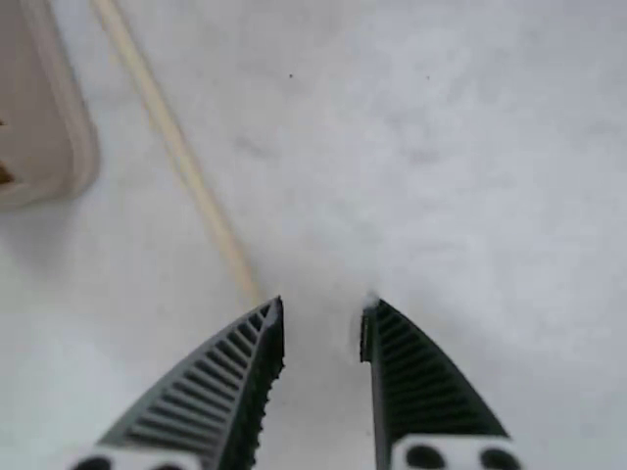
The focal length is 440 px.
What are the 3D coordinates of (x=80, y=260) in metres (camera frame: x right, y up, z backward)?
(-0.083, -0.011, -0.166)

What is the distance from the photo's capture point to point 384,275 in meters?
0.147

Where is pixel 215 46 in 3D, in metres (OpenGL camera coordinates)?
(-0.026, 0.053, -0.129)

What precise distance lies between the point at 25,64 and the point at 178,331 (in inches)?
4.05

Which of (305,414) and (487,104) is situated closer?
(487,104)

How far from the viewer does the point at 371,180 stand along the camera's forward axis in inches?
5.37

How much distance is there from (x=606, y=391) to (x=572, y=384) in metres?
0.011

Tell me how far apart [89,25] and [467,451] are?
0.147 metres

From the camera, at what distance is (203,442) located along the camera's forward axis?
3.23 inches

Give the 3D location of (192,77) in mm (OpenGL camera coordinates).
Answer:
(-33, 46, -134)

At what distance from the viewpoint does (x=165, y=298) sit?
0.543 feet

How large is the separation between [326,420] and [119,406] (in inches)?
3.51

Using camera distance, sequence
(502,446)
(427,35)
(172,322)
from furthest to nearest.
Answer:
(172,322), (427,35), (502,446)

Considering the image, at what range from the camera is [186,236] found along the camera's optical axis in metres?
0.154

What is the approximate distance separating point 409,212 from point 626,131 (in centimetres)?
6.1

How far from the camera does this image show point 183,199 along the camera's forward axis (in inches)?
5.87

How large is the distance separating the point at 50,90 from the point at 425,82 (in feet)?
0.385

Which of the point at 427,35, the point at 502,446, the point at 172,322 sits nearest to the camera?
the point at 502,446

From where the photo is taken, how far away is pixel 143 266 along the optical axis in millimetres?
162

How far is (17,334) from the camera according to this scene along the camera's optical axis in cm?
18.4

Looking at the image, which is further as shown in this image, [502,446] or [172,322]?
[172,322]

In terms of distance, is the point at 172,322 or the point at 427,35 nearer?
the point at 427,35

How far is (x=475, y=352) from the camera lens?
153 mm
